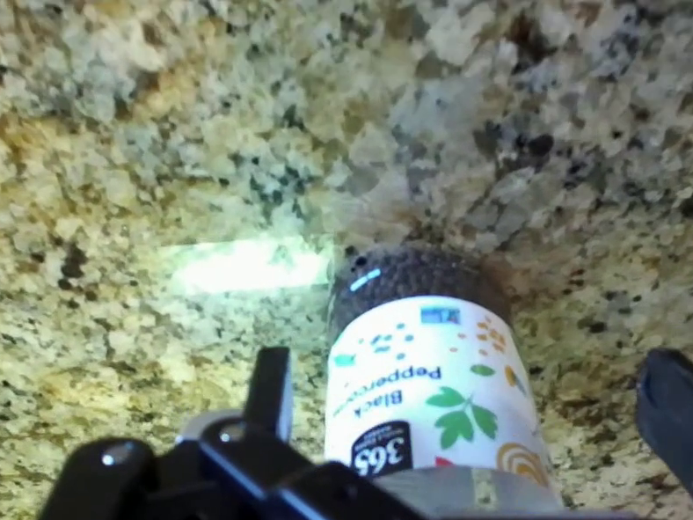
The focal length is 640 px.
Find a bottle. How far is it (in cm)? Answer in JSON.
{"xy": [432, 421], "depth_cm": 16.9}
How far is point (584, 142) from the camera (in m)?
0.20
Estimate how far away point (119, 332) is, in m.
0.26
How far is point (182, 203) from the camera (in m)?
0.22
